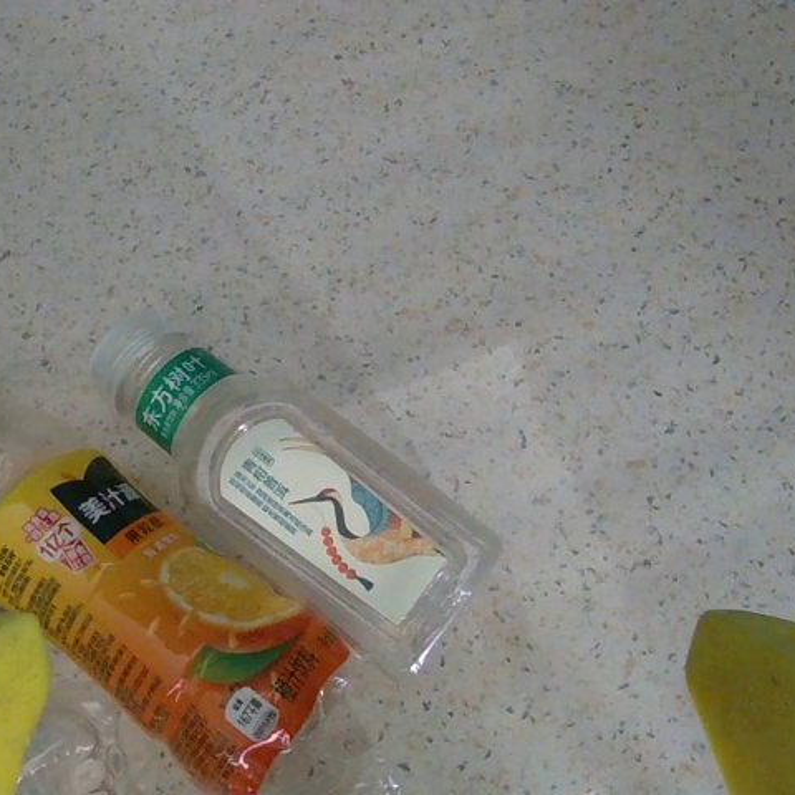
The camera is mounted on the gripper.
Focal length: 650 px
> Would the orange juice bottle at (139, 613) be cut away before the middle if you cropped the photo bit by bit from its right side?
A: no
B: yes
A: no
> Counting the crane-label bottle at (322, 520) and the orange juice bottle at (139, 613), how many lie further left in the image than the orange juice bottle at (139, 613): one or none?
A: none
B: one
A: none
